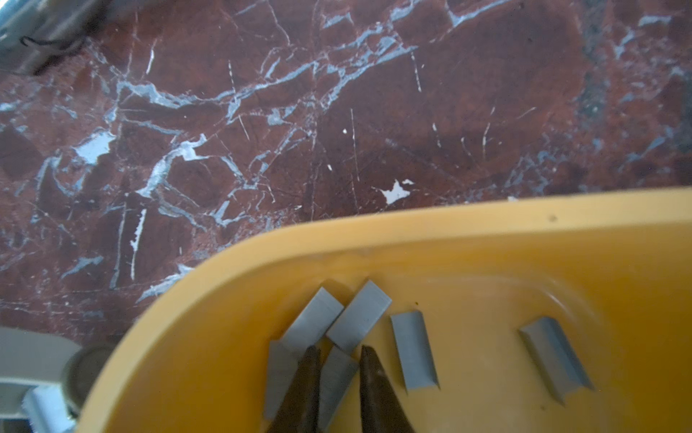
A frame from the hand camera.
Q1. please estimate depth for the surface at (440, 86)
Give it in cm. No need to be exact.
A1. ~12 cm

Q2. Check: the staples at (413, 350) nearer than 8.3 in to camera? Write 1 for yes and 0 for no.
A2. 1

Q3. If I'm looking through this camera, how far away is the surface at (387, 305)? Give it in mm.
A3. ~99 mm

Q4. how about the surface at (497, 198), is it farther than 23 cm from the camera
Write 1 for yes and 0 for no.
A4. 0

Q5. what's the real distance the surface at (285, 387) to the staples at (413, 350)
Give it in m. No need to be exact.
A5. ~0.05 m

